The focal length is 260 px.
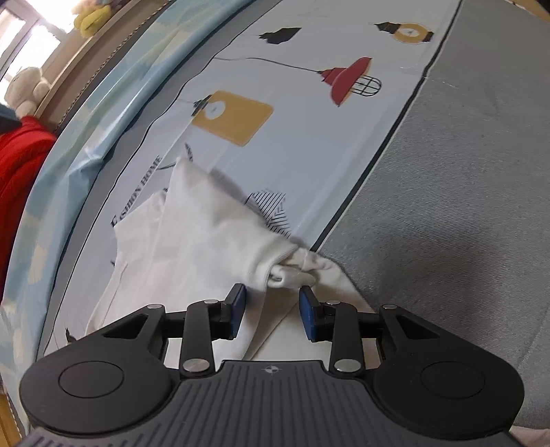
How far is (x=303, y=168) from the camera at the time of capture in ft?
0.740

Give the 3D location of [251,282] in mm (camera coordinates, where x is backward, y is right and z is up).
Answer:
(-162, -13, -32)

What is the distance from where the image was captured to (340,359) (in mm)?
61

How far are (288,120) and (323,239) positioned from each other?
133mm

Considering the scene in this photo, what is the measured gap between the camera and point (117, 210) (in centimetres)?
33.2

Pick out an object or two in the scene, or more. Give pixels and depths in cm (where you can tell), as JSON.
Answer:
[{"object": "bright window", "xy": [31, 45]}, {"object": "printed bedsheet", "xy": [309, 144], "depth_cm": 23.0}, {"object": "grey mattress", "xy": [463, 213], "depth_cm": 15.8}]

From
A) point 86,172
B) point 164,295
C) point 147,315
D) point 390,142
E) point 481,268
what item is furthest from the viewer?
point 86,172

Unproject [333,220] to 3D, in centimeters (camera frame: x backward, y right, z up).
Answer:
(-20.1, 4.8, 0.9)

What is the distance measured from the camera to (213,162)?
0.273 m

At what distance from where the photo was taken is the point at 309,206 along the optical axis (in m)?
0.212

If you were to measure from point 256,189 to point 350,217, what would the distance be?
9.2 centimetres

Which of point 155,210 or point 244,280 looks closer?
point 244,280

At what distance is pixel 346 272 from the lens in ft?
0.607

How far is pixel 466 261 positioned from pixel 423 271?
3.7cm

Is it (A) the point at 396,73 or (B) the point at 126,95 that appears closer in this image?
(A) the point at 396,73

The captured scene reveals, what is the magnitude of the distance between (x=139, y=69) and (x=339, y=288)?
60.6 cm

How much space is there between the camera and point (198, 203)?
18.8 centimetres

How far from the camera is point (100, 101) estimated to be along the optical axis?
451 millimetres
